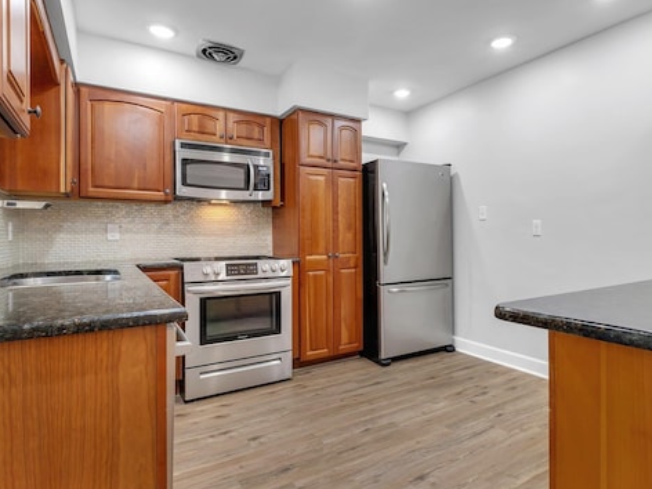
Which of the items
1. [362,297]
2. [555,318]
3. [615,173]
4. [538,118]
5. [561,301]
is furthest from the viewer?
[362,297]

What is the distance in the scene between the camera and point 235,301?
3.02 meters

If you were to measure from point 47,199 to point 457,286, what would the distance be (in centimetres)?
331

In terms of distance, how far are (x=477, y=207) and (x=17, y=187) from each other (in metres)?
3.20

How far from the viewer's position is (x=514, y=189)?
3.13 metres

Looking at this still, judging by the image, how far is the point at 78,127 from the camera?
114 inches

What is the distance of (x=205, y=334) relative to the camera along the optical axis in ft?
9.51

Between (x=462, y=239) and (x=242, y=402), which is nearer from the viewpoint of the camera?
(x=242, y=402)

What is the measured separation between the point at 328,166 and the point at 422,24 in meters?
1.29

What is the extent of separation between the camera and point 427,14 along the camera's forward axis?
2.45 metres

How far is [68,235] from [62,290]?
1.96 m

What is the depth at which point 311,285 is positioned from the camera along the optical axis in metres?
3.33

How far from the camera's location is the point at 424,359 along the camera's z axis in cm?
347

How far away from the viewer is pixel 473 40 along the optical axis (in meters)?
2.74

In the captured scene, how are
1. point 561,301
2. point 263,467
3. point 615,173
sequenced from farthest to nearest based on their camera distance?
point 615,173 > point 263,467 > point 561,301

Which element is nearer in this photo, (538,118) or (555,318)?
(555,318)

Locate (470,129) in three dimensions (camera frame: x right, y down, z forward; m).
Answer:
(1.32, -1.05, 3.54)

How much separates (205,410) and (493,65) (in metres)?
3.29

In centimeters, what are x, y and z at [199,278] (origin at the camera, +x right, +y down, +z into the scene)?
(-85, 23, 289)

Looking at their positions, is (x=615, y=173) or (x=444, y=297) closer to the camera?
(x=615, y=173)

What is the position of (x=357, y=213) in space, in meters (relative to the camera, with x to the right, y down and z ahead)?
(0.28, -0.27, 3.53)

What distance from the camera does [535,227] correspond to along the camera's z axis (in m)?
2.98

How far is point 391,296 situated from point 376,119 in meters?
1.89
